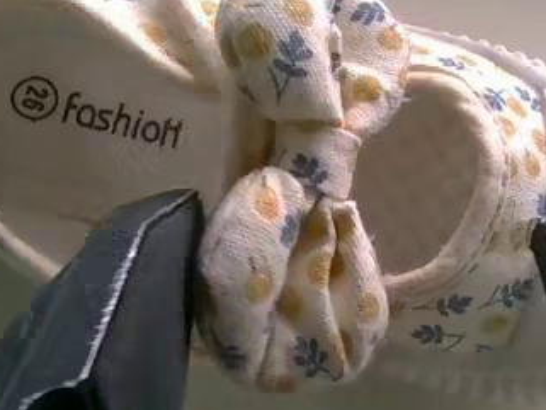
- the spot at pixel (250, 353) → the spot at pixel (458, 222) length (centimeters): 4.3
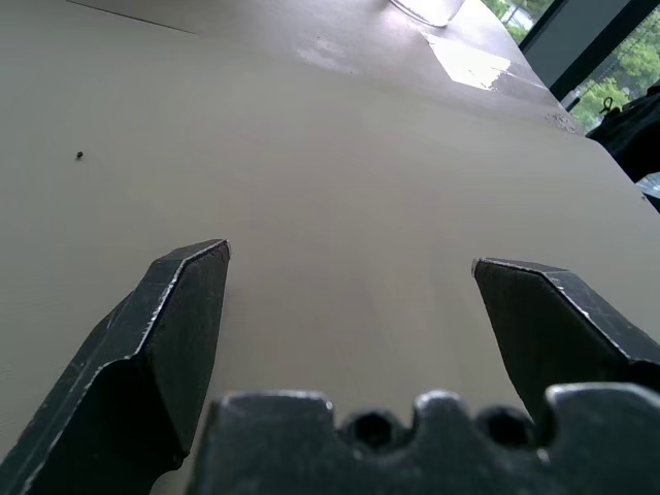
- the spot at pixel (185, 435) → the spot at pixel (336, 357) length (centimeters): 5.2
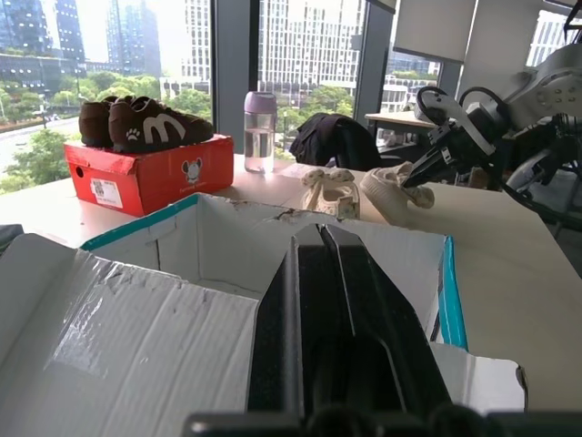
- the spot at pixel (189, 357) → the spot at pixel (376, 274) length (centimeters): 7.4
